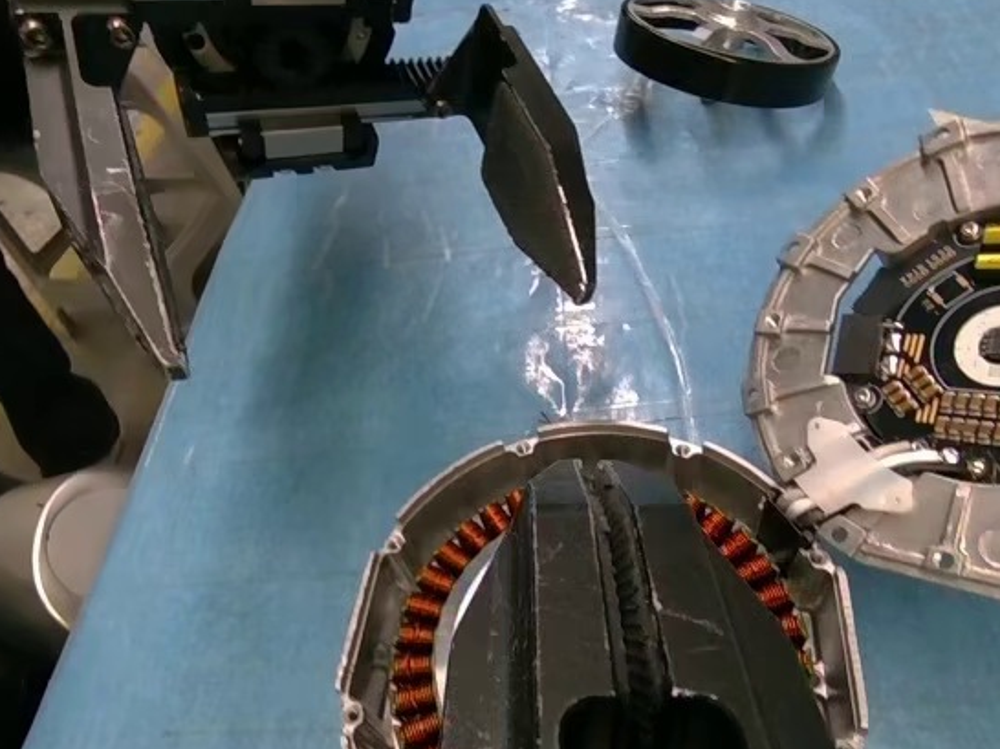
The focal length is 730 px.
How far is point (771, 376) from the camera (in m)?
0.15
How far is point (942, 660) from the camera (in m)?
0.15
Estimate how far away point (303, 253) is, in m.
0.26
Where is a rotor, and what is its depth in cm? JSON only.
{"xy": [728, 46], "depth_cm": 25.9}
